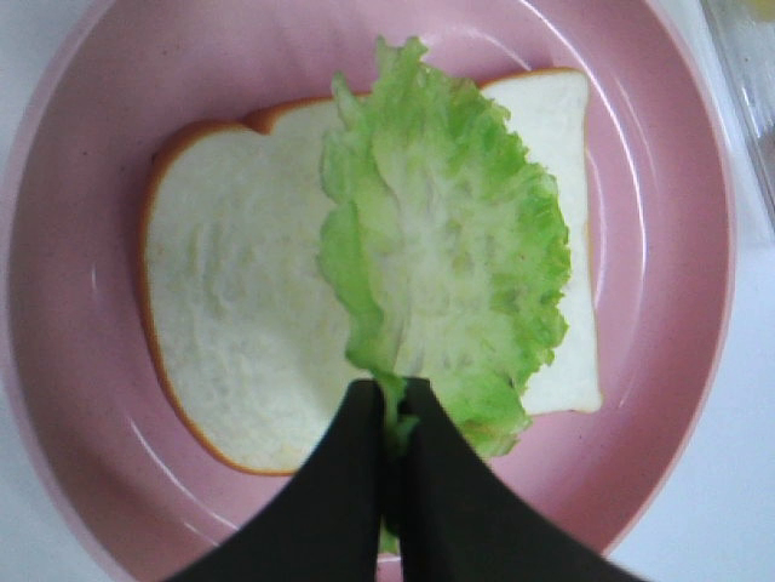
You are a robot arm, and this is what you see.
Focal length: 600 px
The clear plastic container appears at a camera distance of 223 mm.
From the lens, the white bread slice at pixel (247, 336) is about 146 mm away.
